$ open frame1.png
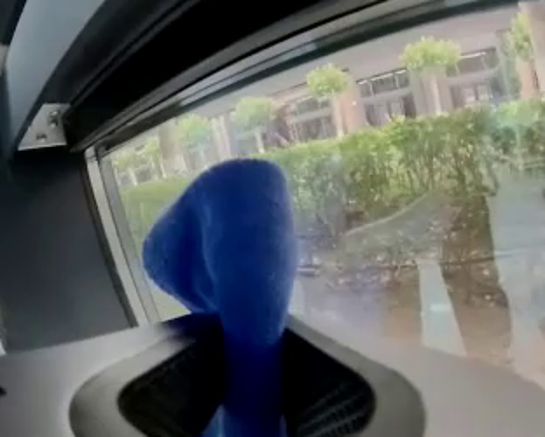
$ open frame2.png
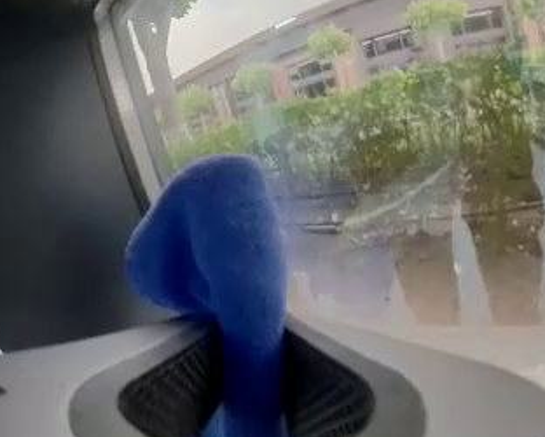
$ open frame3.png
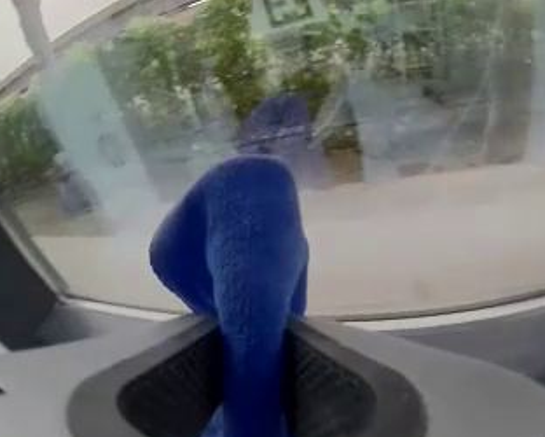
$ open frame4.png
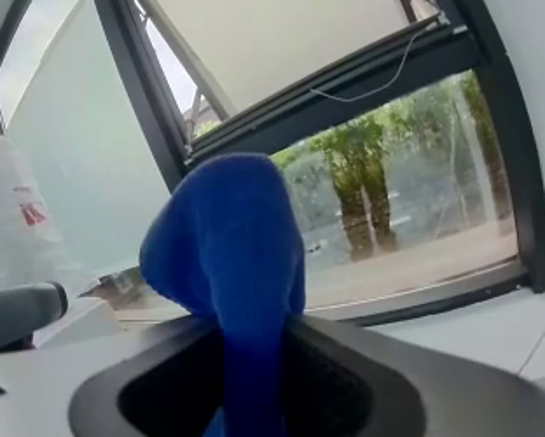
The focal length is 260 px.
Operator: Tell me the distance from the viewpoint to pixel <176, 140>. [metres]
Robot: ~0.753 m
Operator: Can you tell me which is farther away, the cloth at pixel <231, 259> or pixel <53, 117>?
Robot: pixel <53, 117>
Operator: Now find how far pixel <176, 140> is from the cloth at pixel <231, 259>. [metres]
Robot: ~0.758 m
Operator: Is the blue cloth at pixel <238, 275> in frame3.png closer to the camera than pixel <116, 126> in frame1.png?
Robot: yes
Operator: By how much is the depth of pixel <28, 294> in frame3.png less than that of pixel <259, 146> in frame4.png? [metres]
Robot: 0.383 m
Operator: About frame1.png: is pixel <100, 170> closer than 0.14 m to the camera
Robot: no
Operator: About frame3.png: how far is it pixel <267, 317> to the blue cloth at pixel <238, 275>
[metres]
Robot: ~0.018 m
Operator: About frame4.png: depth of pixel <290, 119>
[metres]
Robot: ~0.635 m
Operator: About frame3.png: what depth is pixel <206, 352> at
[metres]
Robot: ~0.090 m
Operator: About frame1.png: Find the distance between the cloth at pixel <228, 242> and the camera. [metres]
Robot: ~0.097 m
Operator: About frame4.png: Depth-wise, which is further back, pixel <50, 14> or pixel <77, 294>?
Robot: pixel <50, 14>
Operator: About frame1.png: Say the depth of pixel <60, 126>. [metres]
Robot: ~0.181 m
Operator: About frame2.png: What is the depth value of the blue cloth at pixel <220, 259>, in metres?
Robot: ~0.096 m
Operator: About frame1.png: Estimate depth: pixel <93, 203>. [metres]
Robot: ~0.222 m
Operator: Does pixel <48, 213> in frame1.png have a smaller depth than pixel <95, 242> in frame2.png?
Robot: no
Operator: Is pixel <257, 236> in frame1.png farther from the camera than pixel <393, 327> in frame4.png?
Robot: no
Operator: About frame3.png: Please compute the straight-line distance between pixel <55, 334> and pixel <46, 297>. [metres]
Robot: ~0.063 m
